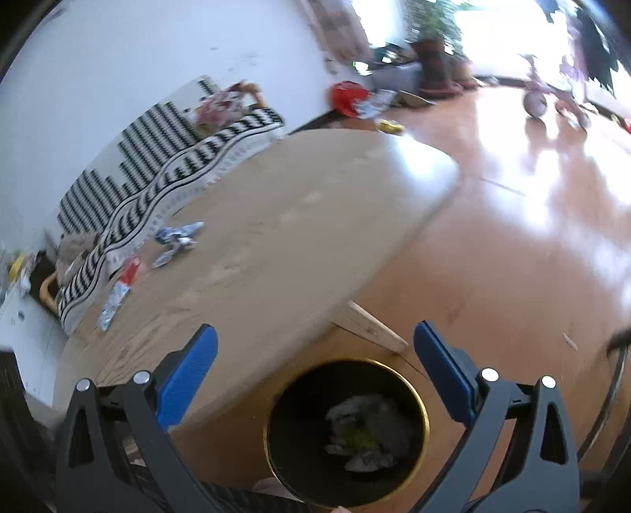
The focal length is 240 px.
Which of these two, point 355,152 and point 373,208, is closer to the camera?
point 373,208

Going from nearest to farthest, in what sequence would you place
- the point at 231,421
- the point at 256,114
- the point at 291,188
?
1. the point at 291,188
2. the point at 231,421
3. the point at 256,114

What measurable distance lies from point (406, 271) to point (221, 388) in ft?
2.19

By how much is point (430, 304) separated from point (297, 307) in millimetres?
548

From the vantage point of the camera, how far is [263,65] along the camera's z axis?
1.49m

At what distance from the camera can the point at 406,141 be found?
335 millimetres

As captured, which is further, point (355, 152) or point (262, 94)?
point (262, 94)

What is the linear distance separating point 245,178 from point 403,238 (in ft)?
1.29

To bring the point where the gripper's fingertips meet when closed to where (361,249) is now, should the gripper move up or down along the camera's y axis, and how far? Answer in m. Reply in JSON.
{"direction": "up", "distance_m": 0.045}

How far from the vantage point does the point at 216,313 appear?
0.24 m

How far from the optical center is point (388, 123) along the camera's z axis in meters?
1.48

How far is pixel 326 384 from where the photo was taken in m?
0.40

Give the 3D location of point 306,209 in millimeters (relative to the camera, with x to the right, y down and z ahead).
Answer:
(-14, -62, 305)

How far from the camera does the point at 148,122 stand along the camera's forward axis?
1.12 m

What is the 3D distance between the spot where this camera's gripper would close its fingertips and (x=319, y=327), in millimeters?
64

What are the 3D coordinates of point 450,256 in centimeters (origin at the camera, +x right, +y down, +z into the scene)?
(43.4, -0.8, 69.9)

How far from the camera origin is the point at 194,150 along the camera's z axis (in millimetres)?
1009

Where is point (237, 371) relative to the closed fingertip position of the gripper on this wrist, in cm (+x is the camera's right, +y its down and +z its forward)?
(-7.0, 6.1, 5.5)

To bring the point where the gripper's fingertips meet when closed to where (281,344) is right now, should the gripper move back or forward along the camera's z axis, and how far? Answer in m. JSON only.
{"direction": "forward", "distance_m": 0.058}

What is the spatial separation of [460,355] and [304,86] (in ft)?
7.67

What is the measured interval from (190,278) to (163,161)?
53.80 inches

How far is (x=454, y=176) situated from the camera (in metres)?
0.24

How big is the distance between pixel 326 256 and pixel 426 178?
154mm

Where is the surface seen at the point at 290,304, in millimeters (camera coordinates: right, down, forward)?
(-24, 41, 212)

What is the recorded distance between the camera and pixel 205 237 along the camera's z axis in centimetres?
37.5

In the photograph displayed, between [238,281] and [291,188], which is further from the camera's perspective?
[291,188]

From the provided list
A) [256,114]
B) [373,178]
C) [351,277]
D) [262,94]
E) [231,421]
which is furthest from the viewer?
[262,94]
